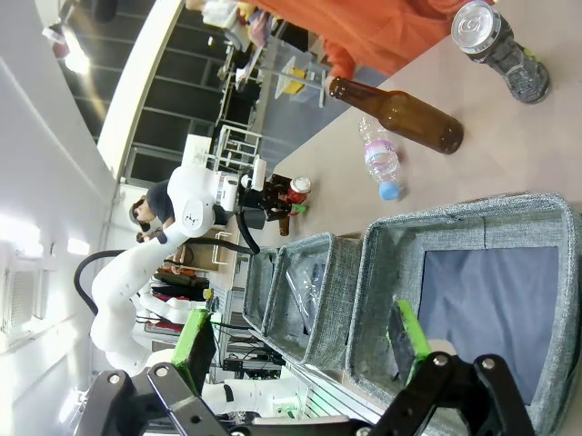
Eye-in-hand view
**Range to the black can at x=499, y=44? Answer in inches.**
Around 9.0 in.

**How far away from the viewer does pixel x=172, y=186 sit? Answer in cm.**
Around 78.7 cm.

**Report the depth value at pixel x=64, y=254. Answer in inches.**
Around 128.3 in.

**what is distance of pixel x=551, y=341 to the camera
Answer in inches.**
Around 8.8 in.

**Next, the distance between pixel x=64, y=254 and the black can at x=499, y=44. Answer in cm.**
Around 422.6 cm.

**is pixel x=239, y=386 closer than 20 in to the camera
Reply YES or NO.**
NO.

